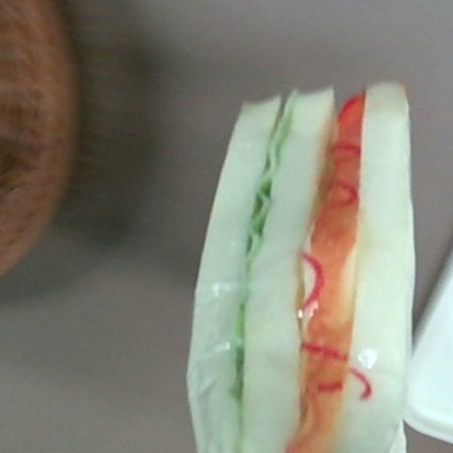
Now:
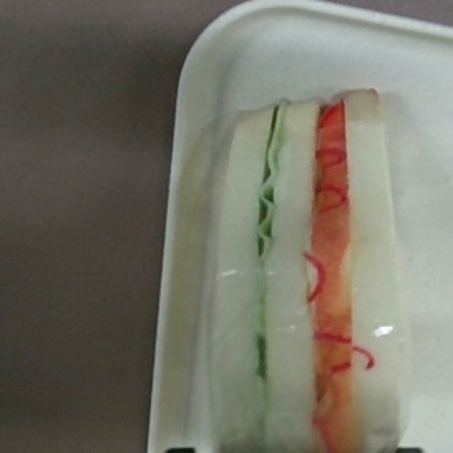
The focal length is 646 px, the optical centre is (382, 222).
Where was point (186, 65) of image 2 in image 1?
out of view
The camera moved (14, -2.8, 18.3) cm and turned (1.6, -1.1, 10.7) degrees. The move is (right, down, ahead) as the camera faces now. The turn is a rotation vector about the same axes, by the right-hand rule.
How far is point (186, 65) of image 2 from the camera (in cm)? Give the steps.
Same point in image 1: out of view, so can't triangulate
Estimated depth ≈ 20.7 cm
